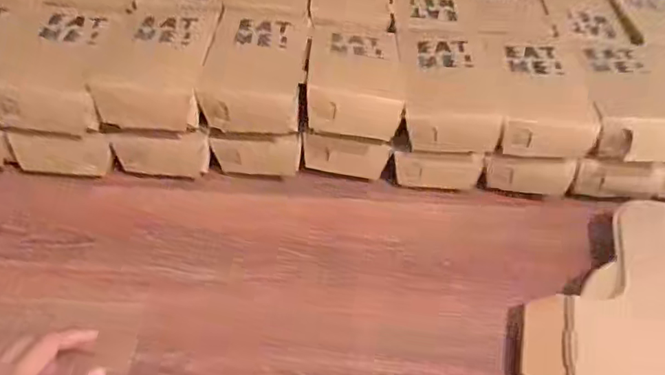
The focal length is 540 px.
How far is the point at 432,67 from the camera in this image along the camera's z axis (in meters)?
0.535

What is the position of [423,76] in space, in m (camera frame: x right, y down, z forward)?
(0.089, -0.107, 0.524)

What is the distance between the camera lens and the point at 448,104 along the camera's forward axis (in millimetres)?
505

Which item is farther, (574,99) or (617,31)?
(617,31)

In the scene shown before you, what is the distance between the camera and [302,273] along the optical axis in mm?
498

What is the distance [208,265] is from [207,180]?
98 mm

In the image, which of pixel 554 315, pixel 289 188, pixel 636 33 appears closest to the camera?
pixel 554 315

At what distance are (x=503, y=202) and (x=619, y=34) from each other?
0.251 meters

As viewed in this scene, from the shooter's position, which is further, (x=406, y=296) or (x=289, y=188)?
(x=289, y=188)

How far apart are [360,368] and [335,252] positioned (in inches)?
4.80

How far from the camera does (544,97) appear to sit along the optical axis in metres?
0.518

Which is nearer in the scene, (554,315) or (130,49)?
(554,315)

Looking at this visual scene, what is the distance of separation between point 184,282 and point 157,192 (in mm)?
110

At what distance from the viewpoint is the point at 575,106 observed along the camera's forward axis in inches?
20.05

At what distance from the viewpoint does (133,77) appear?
1.602 feet

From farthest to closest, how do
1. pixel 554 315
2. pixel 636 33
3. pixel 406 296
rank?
pixel 636 33 > pixel 406 296 > pixel 554 315

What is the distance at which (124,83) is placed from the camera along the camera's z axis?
48.2 centimetres

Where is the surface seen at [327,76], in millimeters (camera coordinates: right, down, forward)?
(-4, -103, 502)

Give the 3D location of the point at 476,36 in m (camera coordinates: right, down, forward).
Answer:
(0.155, -0.163, 0.581)

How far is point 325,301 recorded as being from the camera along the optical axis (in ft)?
1.579

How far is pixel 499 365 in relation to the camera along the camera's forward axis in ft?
1.416

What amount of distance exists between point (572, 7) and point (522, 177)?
24.8 centimetres

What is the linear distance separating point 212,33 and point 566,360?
0.431 meters
